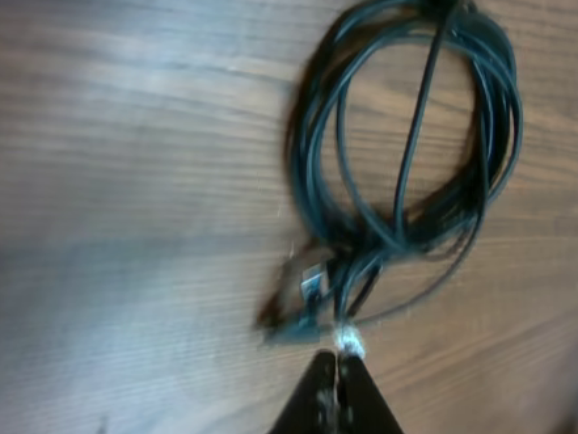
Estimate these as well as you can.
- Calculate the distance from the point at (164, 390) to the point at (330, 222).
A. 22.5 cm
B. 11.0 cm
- B
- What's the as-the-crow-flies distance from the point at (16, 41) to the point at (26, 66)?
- 0.7 cm
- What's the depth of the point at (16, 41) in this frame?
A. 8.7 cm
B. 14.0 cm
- B
